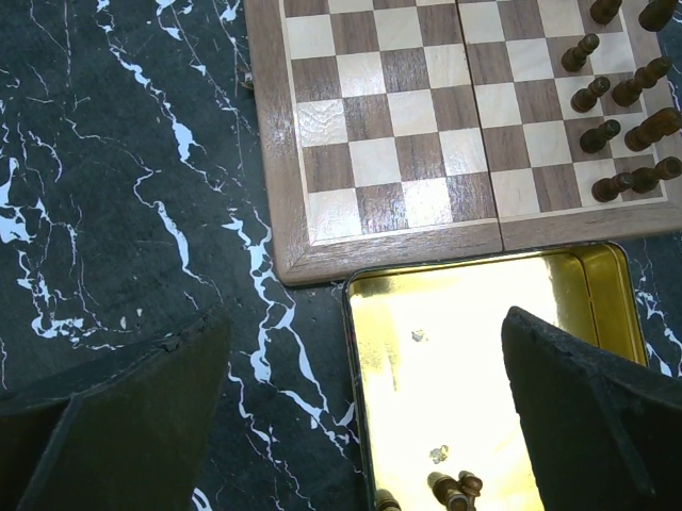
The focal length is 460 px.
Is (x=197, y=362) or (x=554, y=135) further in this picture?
(x=554, y=135)

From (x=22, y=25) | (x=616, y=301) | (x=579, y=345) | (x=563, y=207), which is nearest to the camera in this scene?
(x=579, y=345)

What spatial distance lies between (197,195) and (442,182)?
0.163m

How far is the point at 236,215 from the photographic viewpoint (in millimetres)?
314

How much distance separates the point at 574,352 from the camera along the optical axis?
0.318 feet

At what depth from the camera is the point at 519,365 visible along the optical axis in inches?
5.04

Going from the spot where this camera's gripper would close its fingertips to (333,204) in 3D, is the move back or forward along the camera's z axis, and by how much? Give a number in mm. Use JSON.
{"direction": "forward", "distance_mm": 142}

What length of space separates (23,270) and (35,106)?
0.111 meters

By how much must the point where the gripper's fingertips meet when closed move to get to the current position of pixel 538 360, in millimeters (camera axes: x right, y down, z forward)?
(42, 7, -36)

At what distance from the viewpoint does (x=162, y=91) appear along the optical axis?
0.326 meters

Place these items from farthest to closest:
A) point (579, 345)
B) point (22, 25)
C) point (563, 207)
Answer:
point (22, 25), point (563, 207), point (579, 345)

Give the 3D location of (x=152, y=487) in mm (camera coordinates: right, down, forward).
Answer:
(-39, 48, 98)

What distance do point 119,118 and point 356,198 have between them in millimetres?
173

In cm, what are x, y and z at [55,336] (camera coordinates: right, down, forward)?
(-17.9, 5.1, 30.0)

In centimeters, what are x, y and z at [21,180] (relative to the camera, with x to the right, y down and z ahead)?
(-20.9, -4.9, 31.5)

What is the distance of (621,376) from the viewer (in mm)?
83

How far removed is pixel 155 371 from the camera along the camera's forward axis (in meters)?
0.098

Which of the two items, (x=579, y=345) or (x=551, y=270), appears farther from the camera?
(x=551, y=270)

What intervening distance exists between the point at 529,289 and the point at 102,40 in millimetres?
341

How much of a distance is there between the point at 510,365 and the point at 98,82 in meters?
0.326

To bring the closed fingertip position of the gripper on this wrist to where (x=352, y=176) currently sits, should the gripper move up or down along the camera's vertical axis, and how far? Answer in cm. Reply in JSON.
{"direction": "up", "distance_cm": 6.9}

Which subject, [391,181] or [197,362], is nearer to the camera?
[197,362]

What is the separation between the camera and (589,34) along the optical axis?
11.19 inches

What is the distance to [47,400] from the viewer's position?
74 mm

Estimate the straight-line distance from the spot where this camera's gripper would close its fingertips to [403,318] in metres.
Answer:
0.157

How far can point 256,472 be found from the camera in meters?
0.289

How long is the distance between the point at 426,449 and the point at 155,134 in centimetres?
27.6
